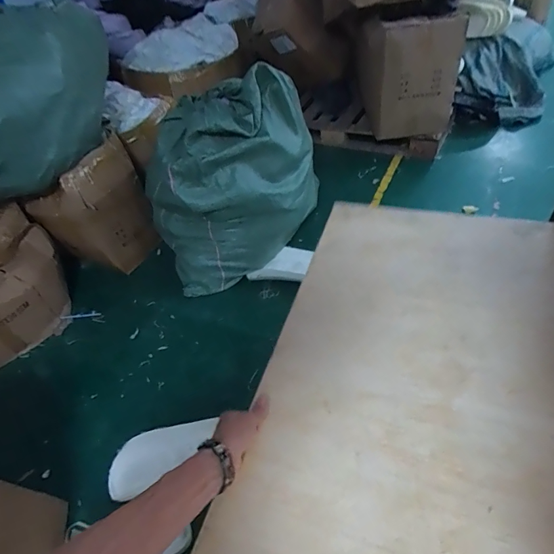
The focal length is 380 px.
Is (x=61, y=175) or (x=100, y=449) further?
(x=61, y=175)

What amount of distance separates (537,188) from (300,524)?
2.07m

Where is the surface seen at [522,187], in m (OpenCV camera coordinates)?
(1.246, -0.454, 1.947)

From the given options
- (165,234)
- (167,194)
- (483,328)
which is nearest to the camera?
(483,328)

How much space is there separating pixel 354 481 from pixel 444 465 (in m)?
0.12

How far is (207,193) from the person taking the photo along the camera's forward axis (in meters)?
1.40

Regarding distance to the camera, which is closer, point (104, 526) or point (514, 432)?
point (104, 526)

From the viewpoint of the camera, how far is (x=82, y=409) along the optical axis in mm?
1448

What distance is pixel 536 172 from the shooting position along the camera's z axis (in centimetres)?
203.4

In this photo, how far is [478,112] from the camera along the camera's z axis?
7.944 feet

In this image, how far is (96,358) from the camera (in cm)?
156.0

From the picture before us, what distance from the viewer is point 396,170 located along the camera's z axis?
83.67 inches

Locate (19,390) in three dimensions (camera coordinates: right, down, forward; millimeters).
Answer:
(-1030, 455, 1534)

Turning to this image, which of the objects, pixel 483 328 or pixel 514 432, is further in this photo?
pixel 483 328

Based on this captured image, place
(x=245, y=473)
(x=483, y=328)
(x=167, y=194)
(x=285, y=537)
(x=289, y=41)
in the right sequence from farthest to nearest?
(x=289, y=41) > (x=167, y=194) > (x=483, y=328) > (x=245, y=473) > (x=285, y=537)

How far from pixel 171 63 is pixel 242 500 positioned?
2402 millimetres

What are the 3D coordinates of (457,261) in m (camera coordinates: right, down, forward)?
(0.372, -0.032, 0.794)

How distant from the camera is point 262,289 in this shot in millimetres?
1653

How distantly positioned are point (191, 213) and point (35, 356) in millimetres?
893

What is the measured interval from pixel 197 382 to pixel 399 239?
3.108ft

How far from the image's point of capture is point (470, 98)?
2.38 meters

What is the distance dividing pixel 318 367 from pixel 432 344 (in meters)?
0.20

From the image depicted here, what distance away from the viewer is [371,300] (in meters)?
0.73
